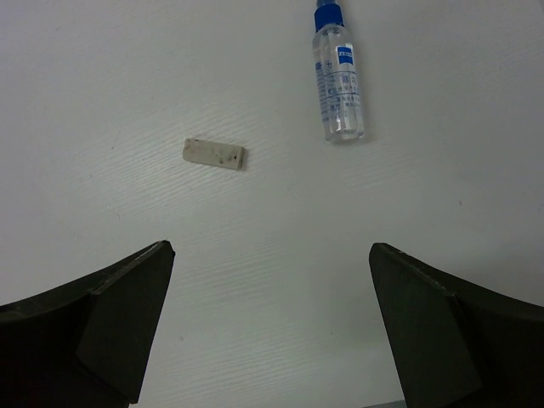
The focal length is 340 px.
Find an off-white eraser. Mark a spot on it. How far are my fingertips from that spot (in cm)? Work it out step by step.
Where the fingertips would meet: at (269, 249), depth ≈ 14.9 cm
Off-white eraser: at (214, 154), depth ≈ 29.4 cm
Forward = object depth - fingertip depth = 29.4 - 14.9 = 14.5 cm
Right of the fingertips ≈ -4.8 cm
Down from the fingertips ≈ -6.3 cm
Total distance = √(forward² + right² + down²) = √(14.5² + (-4.8)² + (-6.3)²) = 16.5 cm
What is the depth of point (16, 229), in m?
0.348
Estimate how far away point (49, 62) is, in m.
0.342
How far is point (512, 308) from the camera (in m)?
0.072
